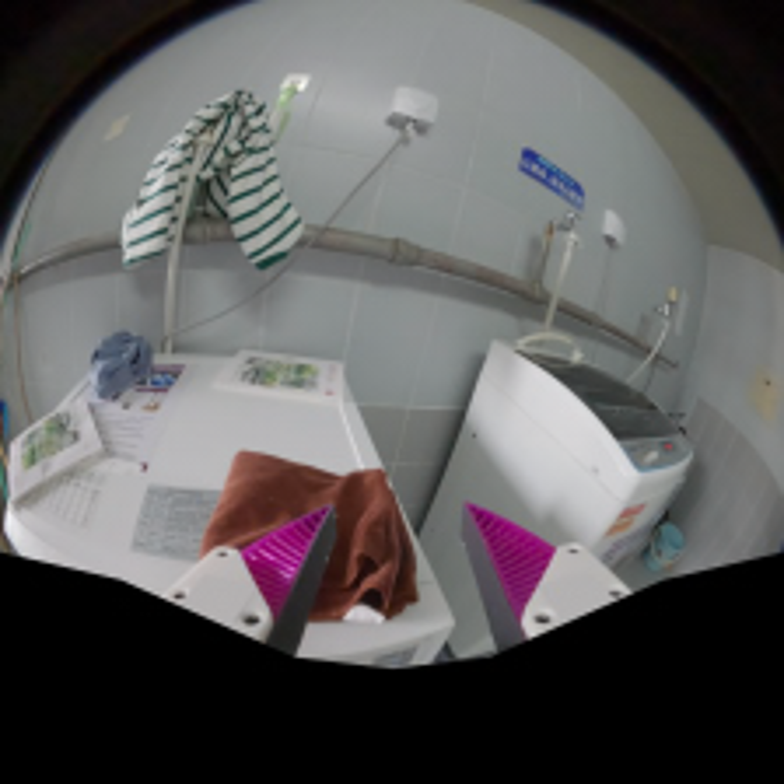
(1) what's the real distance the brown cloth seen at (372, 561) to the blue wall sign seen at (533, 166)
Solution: About 97.6 cm, straight-line.
